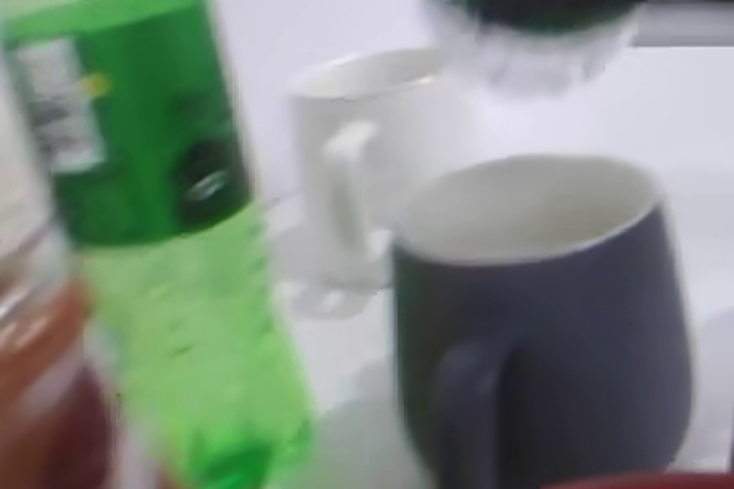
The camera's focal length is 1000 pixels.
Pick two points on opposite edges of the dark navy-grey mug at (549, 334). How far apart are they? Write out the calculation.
True span ≈ 8.2 cm
Edges: (399, 362), (683, 309)
Span in the image = √((683 − 399)² + (362 − 309)²) = 289 px
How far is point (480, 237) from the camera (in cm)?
30.5
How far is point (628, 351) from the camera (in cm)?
26.7
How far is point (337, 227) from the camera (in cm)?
41.8
